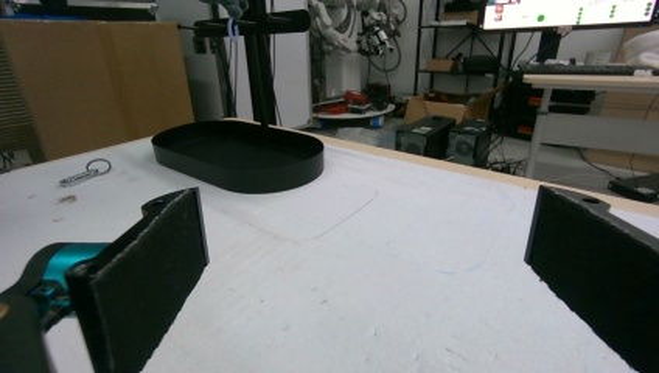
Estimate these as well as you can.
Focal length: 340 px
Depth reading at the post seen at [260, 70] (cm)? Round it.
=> 50 cm
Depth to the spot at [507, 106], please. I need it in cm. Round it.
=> 256 cm
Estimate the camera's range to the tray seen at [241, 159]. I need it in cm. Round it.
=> 51 cm
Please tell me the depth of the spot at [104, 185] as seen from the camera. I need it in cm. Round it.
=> 43 cm
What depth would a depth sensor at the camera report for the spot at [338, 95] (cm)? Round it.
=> 312 cm
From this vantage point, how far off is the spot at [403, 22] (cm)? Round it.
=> 317 cm
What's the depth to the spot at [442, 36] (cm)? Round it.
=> 305 cm
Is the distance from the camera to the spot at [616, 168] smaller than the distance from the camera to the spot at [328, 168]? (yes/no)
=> no
